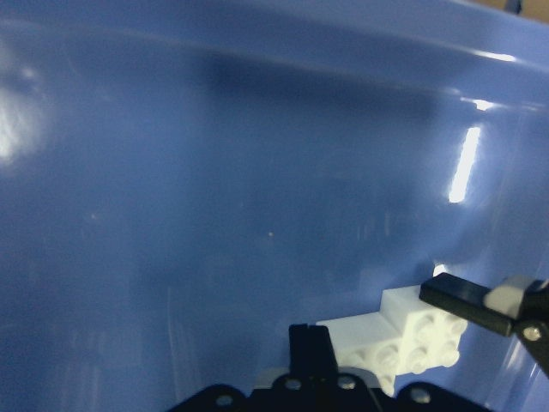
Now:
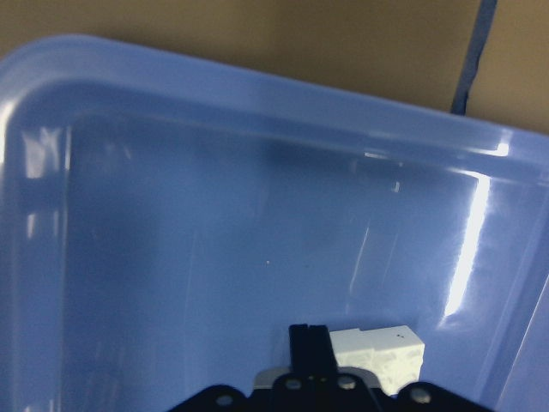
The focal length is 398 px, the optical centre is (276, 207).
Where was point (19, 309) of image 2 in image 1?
out of view
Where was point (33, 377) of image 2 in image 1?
out of view
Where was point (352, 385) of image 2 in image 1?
on the gripper
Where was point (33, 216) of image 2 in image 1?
out of view
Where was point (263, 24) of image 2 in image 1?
out of view
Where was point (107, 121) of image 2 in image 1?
[29, 38]
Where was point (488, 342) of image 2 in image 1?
hidden
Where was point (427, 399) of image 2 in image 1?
on the gripper
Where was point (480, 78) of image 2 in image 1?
out of view
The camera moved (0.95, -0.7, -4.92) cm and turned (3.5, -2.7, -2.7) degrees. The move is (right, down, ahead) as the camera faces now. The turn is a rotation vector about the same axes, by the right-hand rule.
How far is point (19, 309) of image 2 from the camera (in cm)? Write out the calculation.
Match in image 1: out of view, so can't triangulate
Depth ≈ 15.6 cm
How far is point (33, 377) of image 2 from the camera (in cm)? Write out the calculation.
Match in image 1: out of view, so can't triangulate
Depth ≈ 17.4 cm
